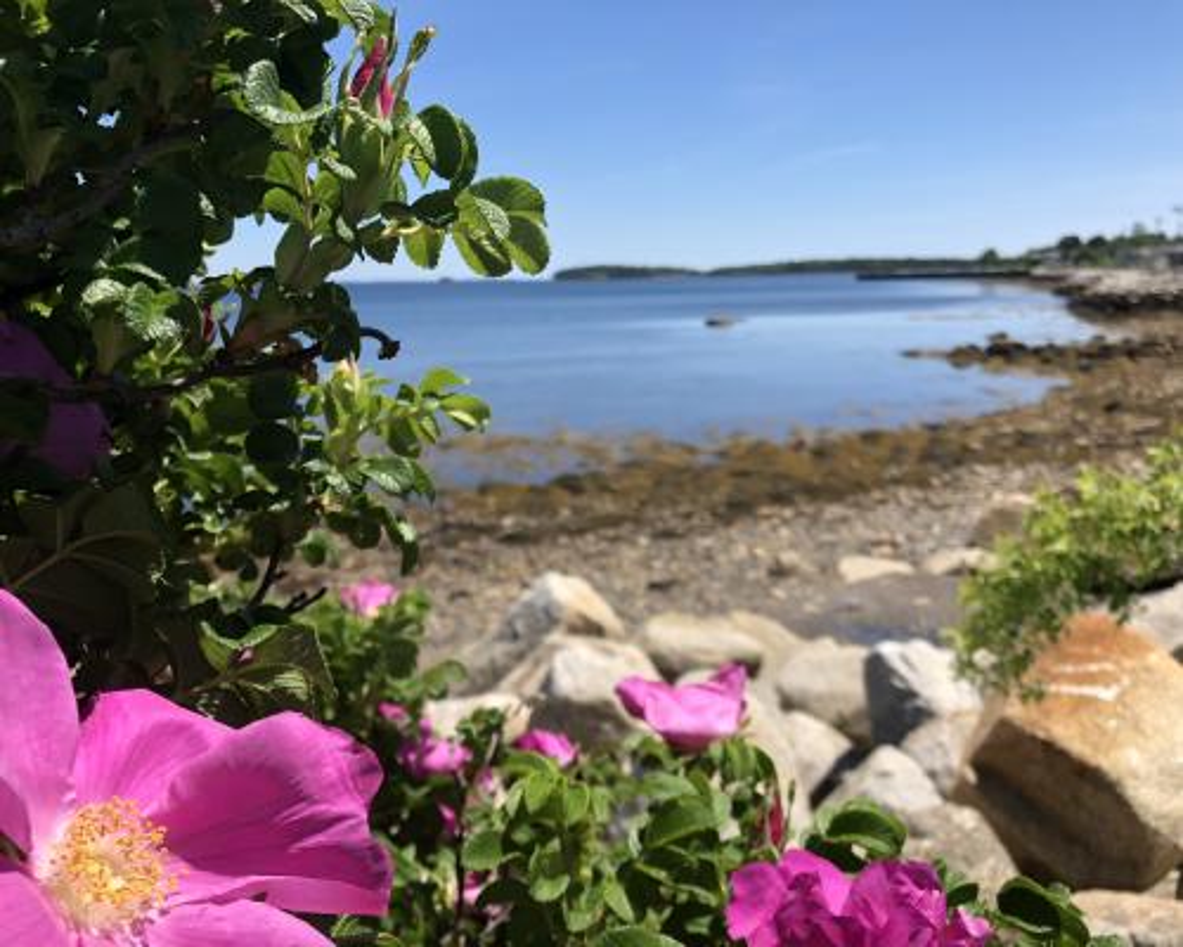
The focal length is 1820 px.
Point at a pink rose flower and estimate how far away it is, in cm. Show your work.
Location: (689, 706)
Endpoints: (621, 701), (744, 706)
Apparent size = √((744 − 621)² + (706 − 701)²) = 123 px
Real size ≈ 6.5 cm
Depth = focal length × real size ÷ apparent size = 1820 × 6.5 ÷ 123 = 96.2 cm
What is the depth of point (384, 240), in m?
0.805
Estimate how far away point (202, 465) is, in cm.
88.0
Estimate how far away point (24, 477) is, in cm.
79.9
